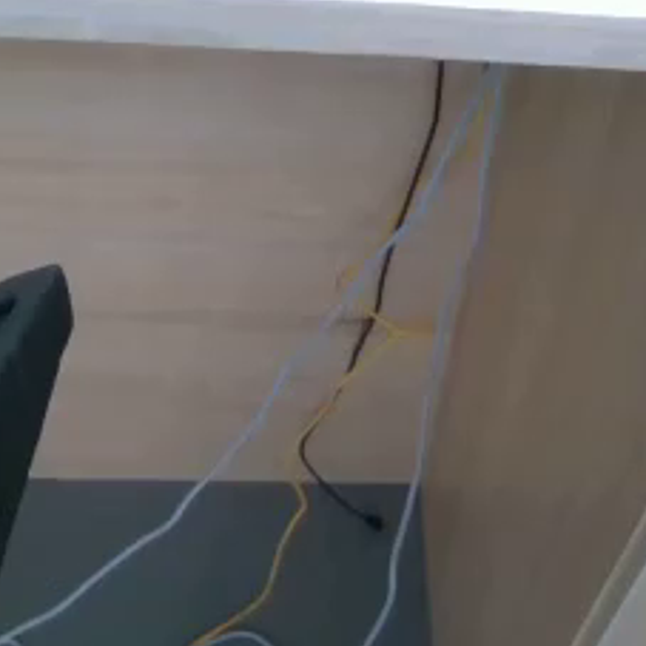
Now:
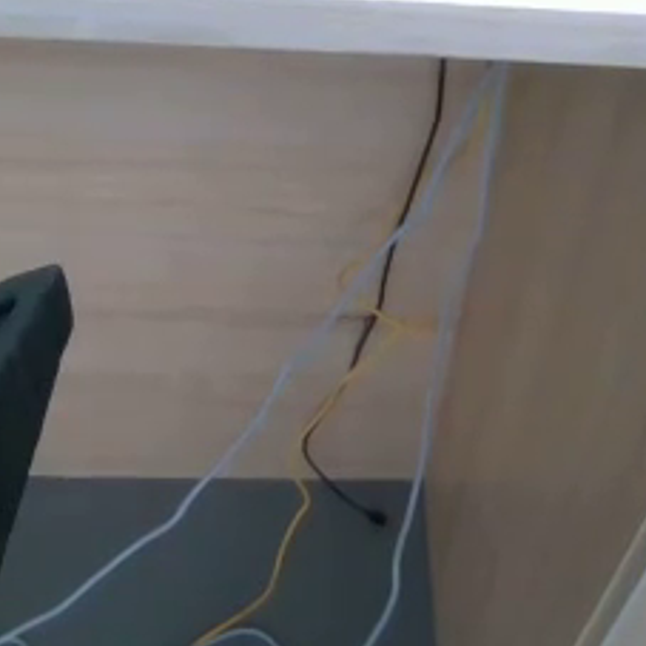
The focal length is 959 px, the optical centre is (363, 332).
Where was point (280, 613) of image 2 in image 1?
[276, 616]
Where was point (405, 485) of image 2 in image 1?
[402, 489]
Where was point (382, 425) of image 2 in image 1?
[379, 428]
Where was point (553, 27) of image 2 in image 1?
[549, 29]
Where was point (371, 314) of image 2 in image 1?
[369, 317]
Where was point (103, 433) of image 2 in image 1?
[100, 436]
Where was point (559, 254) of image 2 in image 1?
[555, 257]
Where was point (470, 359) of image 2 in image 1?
[467, 362]
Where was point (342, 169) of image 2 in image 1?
[340, 172]
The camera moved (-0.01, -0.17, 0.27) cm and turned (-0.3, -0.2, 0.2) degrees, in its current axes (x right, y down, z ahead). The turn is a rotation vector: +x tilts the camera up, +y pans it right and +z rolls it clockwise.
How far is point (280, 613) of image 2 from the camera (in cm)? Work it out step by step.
Same point in image 1: (276, 616)
Lens distortion: small
Without the rotation = (276, 616) rotated by (0.3, 0.2, -0.2) degrees = (280, 611)
Shift in y = 611 - 613 = -2 px, too small to triangulate
Estimated depth: about 112.5 cm
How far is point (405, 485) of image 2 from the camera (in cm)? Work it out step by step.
Same point in image 1: (402, 489)
Lens distortion: small
Without the rotation = (402, 489) rotated by (0.3, 0.2, -0.2) degrees = (406, 484)
Shift in x = 406 - 405 = 1 px, too small to triangulate
Estimated depth: about 123.7 cm
